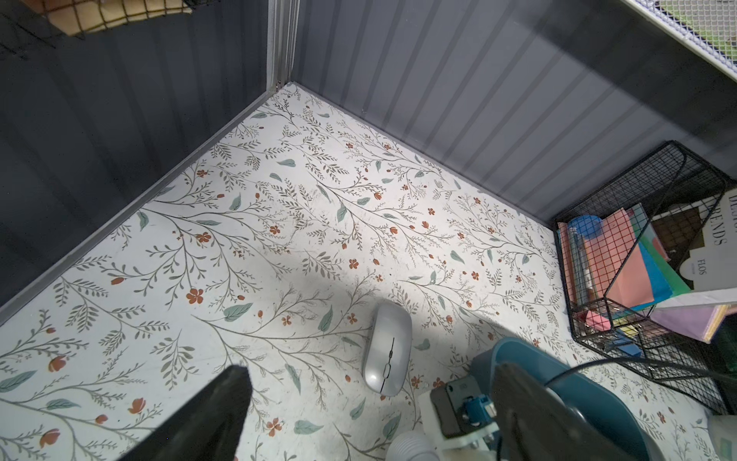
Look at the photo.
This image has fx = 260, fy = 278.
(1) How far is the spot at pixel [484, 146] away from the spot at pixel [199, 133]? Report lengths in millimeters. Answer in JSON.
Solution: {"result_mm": 584}
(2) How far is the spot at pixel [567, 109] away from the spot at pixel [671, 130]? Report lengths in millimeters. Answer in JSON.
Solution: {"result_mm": 177}
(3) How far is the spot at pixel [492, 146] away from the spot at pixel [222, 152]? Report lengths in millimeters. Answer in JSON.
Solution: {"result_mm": 550}
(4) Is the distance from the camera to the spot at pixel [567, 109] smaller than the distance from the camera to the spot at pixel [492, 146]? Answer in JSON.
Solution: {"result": true}
